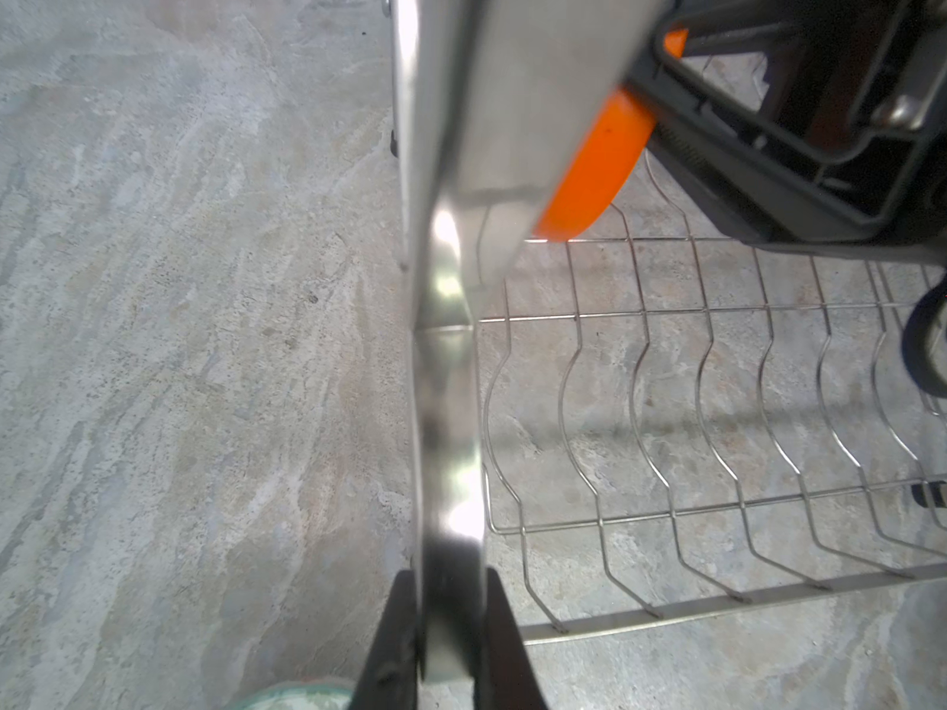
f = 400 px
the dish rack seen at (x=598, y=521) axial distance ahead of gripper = 95 millimeters
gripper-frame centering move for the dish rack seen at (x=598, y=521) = right: 86 millimeters / down: 81 millimeters
